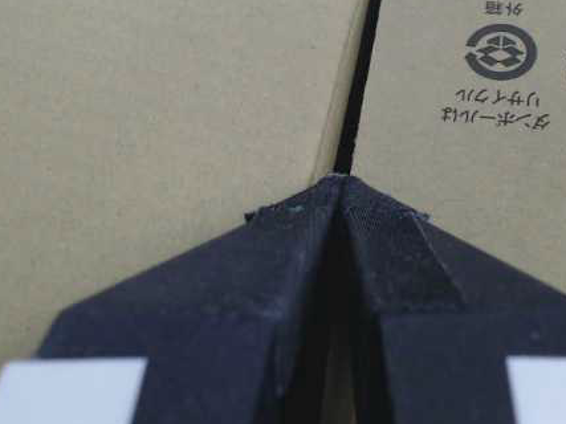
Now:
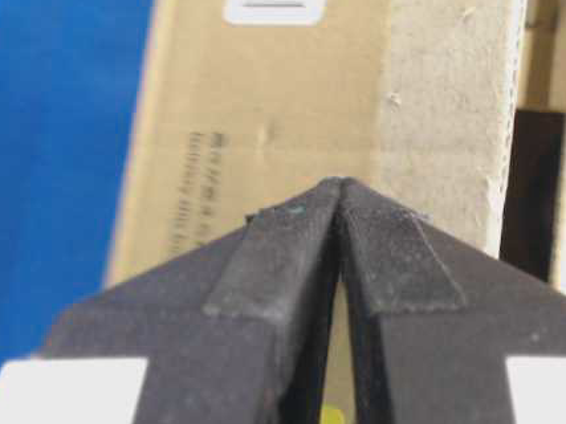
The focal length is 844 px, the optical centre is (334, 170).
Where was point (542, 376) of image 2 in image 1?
on the gripper
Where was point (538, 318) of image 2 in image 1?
on the gripper
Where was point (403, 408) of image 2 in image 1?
on the gripper
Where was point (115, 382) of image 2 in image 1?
on the gripper
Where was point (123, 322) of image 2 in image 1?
on the gripper
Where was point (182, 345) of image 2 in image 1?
on the gripper
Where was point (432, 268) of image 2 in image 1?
on the gripper
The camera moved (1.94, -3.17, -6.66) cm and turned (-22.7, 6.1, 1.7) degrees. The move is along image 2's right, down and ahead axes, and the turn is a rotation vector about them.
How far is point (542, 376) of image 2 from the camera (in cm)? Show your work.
In image 1: it moves with the camera, so can't triangulate
Depth: about 7.0 cm
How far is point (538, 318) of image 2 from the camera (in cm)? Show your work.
In image 1: it moves with the camera, so can't triangulate
Depth: about 7.8 cm
